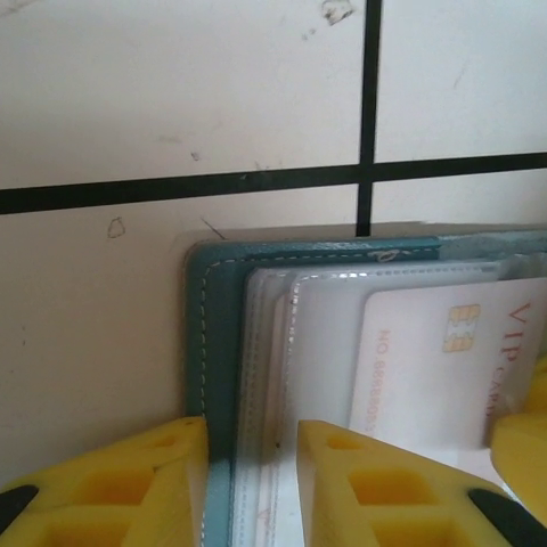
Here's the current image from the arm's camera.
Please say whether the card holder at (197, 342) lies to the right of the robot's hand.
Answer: Nope.
